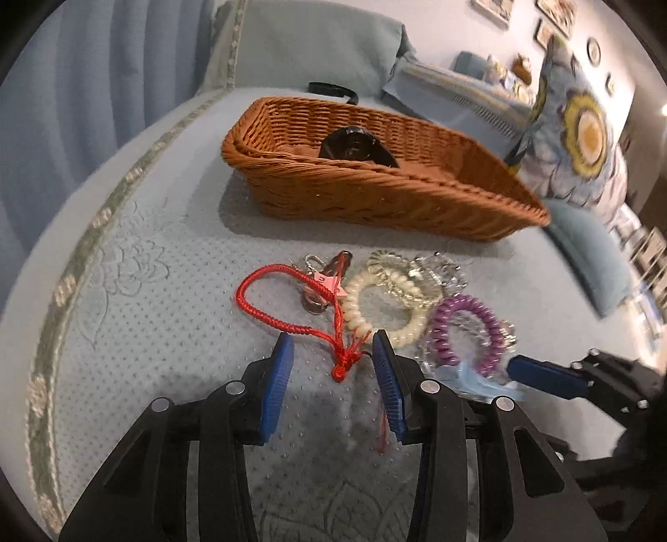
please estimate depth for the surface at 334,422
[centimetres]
Approximately 10.4 centimetres.
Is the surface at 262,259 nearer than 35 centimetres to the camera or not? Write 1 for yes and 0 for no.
1
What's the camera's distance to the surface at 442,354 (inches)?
The surface at 442,354 sits about 5.1 inches away.
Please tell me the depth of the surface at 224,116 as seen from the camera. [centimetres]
38.1 centimetres, roughly.
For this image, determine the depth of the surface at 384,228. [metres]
That's 0.205 metres.
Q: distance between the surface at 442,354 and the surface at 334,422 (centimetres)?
Around 7.0 centimetres, point to point.
